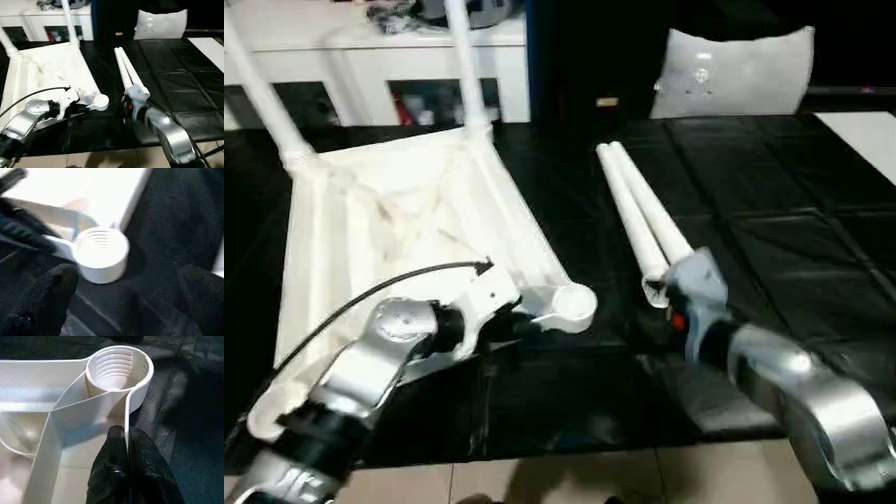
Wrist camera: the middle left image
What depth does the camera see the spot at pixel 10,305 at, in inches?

7.0 inches

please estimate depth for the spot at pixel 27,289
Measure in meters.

0.190 meters

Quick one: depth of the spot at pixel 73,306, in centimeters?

17.6 centimeters

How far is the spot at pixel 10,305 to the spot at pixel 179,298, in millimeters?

194 millimeters

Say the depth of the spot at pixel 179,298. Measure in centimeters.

17.6 centimeters

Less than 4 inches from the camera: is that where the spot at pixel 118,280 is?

no

